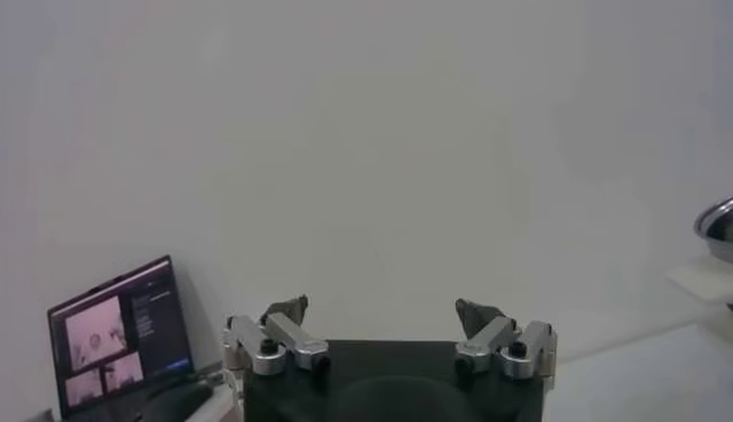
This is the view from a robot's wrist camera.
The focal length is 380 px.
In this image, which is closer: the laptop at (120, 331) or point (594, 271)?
Point (594, 271)
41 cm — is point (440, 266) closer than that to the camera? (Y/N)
N
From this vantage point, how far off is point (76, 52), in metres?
~0.831 m
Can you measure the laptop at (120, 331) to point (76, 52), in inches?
~24.6 in
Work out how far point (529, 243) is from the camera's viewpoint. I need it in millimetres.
~645 mm
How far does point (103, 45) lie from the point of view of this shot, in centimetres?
~81.4 cm
